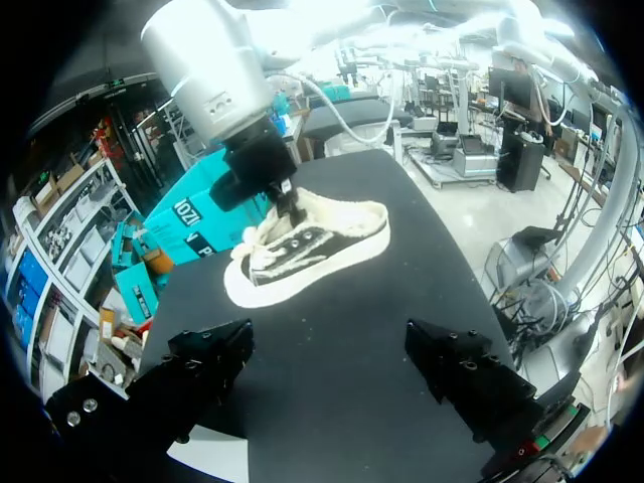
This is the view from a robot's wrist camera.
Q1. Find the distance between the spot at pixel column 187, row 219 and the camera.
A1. 0.388 m from the camera.

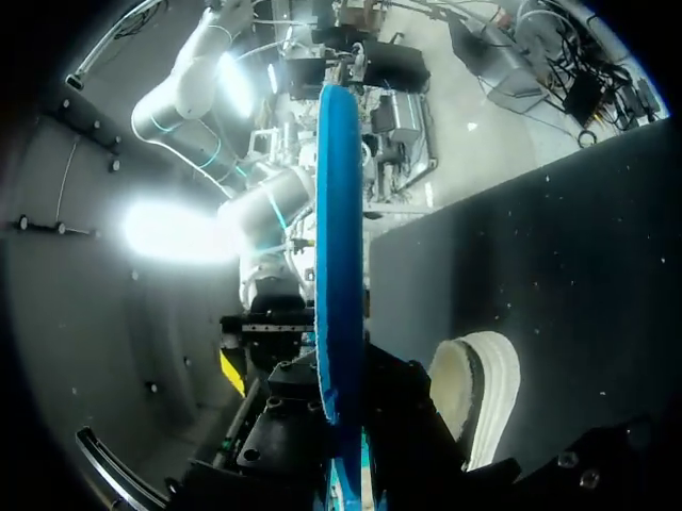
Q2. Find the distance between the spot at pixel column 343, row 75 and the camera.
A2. 1.497 m from the camera.

